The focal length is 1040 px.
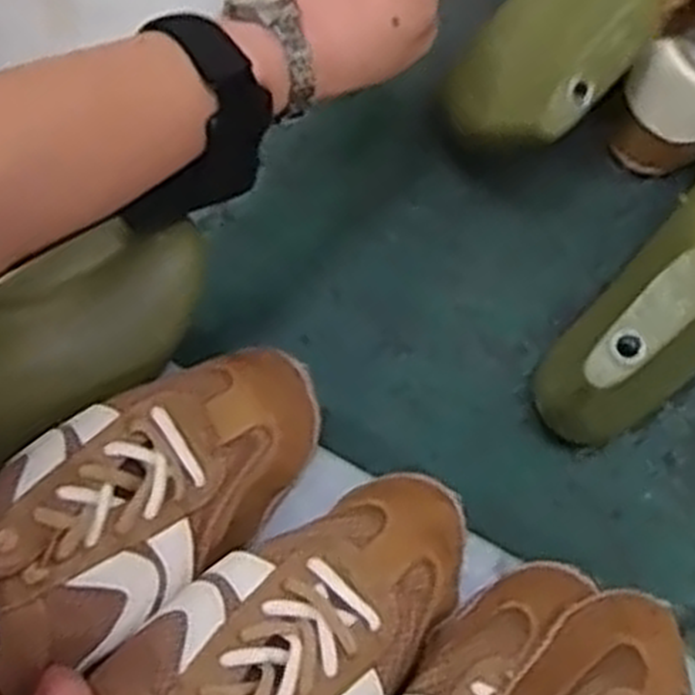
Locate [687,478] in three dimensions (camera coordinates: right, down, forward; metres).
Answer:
(0.181, 0.070, 0.559)

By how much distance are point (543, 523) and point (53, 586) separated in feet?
0.836

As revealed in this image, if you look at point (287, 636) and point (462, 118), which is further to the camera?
point (462, 118)

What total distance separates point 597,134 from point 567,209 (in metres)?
0.048

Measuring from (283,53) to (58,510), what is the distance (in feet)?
0.703

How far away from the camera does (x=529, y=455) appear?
1.832 ft

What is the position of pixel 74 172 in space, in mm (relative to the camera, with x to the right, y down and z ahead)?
(-100, -64, 379)

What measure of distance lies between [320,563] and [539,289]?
0.223 metres

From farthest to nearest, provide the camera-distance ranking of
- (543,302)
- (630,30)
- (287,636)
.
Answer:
(543,302), (630,30), (287,636)

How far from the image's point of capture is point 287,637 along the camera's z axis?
43.5cm

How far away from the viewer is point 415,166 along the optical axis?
1.992 feet

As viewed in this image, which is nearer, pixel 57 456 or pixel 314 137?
pixel 57 456

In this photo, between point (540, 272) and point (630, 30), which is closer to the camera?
point (630, 30)

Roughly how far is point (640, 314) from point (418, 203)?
0.163 m

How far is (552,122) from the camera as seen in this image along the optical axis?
0.526m

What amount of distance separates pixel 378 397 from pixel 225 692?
19.4 centimetres

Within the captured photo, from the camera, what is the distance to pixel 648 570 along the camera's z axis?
544 mm

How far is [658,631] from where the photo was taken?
0.445 m

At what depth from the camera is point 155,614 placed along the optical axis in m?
0.451

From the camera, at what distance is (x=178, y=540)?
1.506 ft

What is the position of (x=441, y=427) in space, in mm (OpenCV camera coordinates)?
(50, 43, 561)

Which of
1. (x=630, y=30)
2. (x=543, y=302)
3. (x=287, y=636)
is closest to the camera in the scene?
(x=287, y=636)

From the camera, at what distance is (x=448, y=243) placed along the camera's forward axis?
0.597m
